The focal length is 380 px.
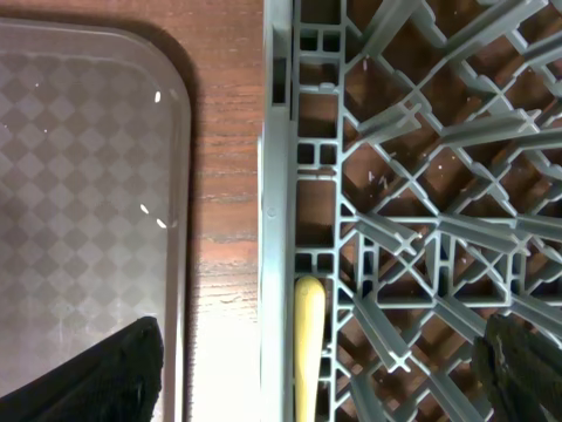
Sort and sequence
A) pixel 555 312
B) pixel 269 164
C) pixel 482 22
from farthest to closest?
pixel 555 312, pixel 482 22, pixel 269 164

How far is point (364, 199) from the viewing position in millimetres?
243

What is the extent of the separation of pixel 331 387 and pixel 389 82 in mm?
196

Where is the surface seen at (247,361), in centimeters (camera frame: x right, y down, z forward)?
(-2.2, 10.0, 25.6)

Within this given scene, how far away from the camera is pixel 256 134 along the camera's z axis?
243 mm

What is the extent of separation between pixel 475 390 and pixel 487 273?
0.087 metres

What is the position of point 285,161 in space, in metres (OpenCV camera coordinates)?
(0.002, -0.019, 0.146)

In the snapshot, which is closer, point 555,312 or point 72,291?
point 555,312

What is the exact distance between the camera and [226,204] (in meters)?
0.247

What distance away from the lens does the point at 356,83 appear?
0.236 metres

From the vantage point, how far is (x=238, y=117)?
0.795 feet

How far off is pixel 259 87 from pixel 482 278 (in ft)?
0.624

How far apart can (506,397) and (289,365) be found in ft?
0.323

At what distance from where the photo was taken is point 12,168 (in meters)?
0.243

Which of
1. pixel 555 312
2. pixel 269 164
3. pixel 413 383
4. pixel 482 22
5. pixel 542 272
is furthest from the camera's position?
pixel 413 383

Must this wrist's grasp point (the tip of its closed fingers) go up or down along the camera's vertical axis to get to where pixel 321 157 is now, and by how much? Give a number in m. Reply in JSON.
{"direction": "up", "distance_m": 0.067}

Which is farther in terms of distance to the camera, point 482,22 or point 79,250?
point 79,250

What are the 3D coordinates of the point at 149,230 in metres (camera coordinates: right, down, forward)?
(-0.082, 0.012, 0.247)

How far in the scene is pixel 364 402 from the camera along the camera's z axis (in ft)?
0.709

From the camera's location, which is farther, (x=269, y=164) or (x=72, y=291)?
(x=72, y=291)

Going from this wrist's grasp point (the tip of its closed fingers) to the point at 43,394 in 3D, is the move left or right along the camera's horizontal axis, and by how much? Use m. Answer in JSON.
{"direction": "left", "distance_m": 0.045}

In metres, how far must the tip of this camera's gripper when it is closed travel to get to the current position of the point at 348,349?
0.175

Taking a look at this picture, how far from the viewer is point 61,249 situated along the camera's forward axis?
0.248 metres

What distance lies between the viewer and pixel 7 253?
0.248 meters

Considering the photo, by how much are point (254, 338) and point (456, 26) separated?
0.239 m

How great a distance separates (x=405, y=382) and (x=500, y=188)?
0.479ft

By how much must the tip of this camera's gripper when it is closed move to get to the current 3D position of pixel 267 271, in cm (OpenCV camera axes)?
(-1.3, -1.1, 5.4)
